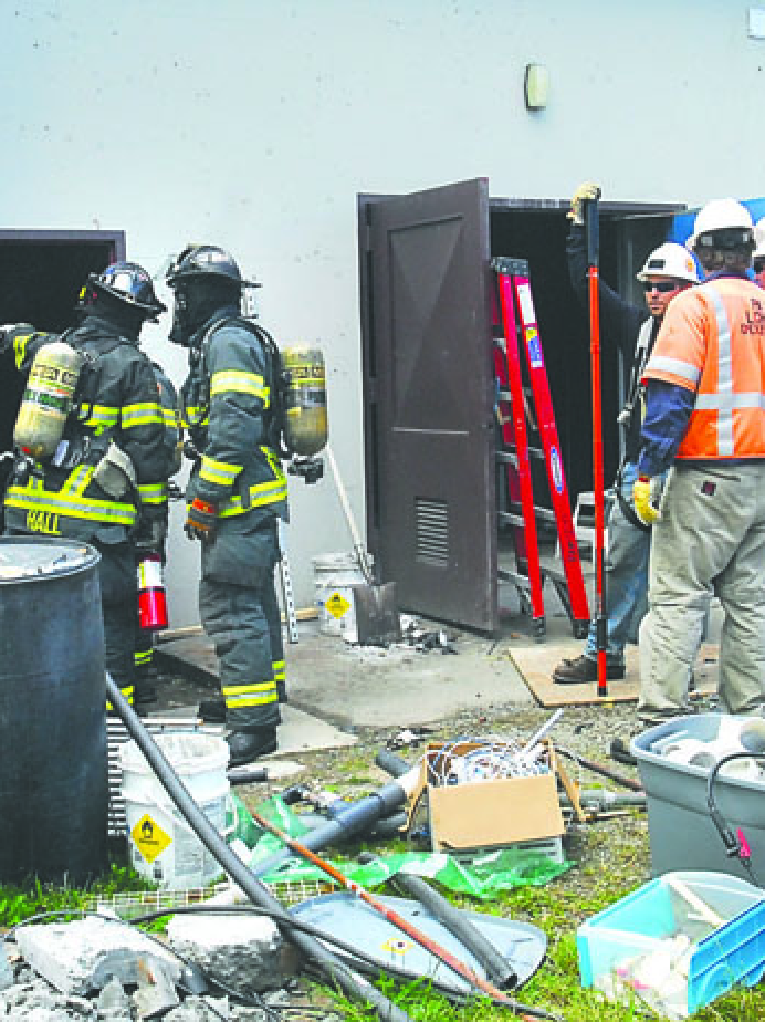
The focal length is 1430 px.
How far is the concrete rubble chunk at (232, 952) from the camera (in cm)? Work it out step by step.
Edges: (174, 950), (297, 953)
Physical size ≈ 30.6 cm
Apparent size = √((297 - 174)² + (953 - 950)²) = 123 px
Distance = focal length × physical size / apparent size = 1430 × 30.6 / 123 = 355.8 cm
